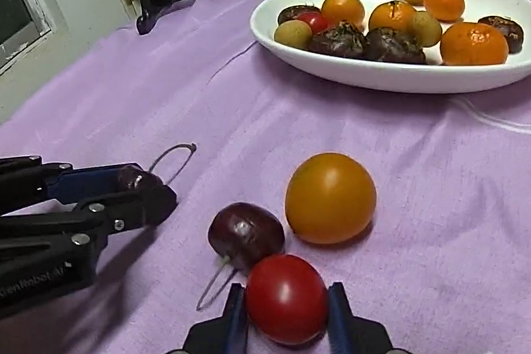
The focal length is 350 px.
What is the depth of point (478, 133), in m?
0.172
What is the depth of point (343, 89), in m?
0.218
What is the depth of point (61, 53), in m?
1.031
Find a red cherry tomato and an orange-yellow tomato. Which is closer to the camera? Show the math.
Red cherry tomato: pixel (286, 300), depth ≈ 10.9 cm
Orange-yellow tomato: pixel (330, 197), depth ≈ 13.0 cm
Depths: 10.9 < 13.0
Answer: red cherry tomato
